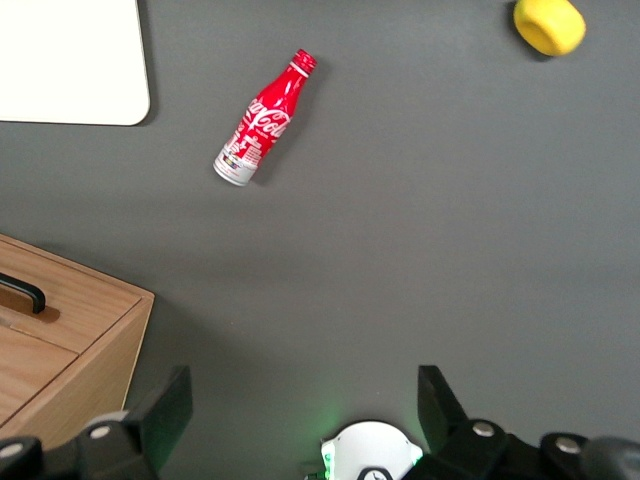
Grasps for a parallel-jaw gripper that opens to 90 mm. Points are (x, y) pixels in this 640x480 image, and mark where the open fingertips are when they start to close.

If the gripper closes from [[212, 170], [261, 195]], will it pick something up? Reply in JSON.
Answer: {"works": false, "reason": "off_balance"}

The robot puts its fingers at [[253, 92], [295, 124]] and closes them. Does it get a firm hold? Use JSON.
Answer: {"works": true}

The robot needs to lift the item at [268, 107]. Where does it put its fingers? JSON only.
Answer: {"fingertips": [[245, 101], [291, 135]]}

